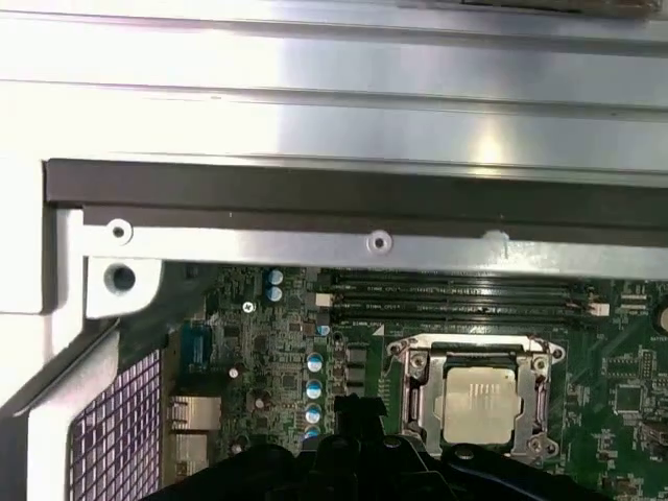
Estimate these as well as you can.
Measured from the camera, the point at [168, 34] is 235 millimeters away.
Between the point at [634, 48] and the point at [547, 212], the one closer to the camera is the point at [547, 212].
The photo places the point at [392, 388] at a depth of 236 millimeters.
The depth of the point at [593, 297] is 223 millimeters.
Judging by eye, the point at [311, 386] is 226 millimeters from the camera.
From the viewpoint of this photo, the point at [385, 357] is 235 millimeters away.
